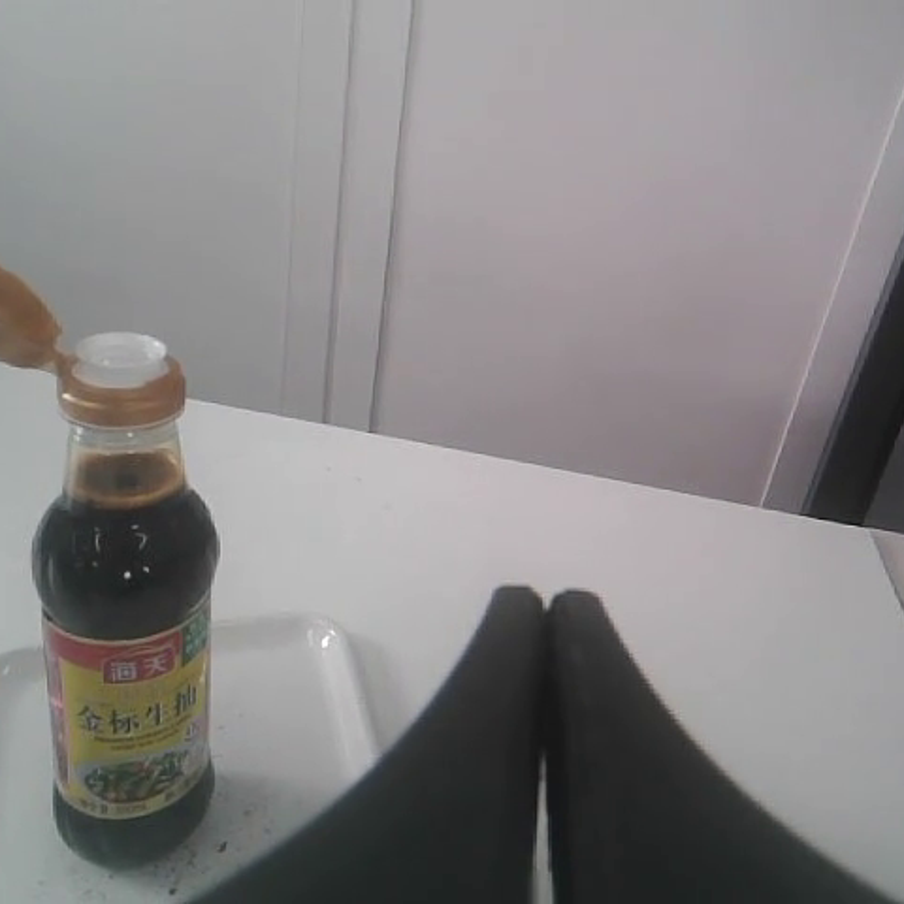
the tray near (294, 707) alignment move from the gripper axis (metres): left: 0.132; down: 0.256
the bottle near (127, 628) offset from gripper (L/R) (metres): left: 0.155
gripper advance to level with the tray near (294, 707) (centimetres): 31.9
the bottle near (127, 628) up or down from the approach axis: down
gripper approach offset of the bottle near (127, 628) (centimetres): 20.2
